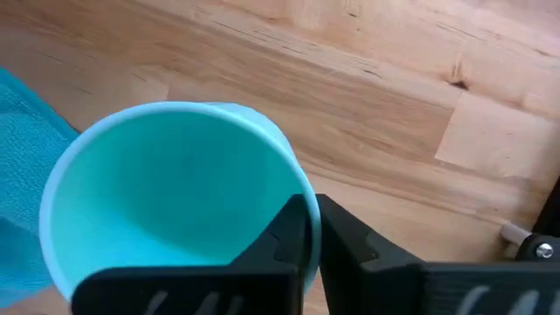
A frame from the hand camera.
Depth of the mint-turquoise ceramic mug at 166,197 from the viewer?
13.1 cm
Of the point at 27,19 and the point at 528,239, which has the smaller depth?
the point at 27,19
What's the camera's distance to the point at 528,113?
18.9 cm
Find the depth of the point at 438,210.
20.1 cm
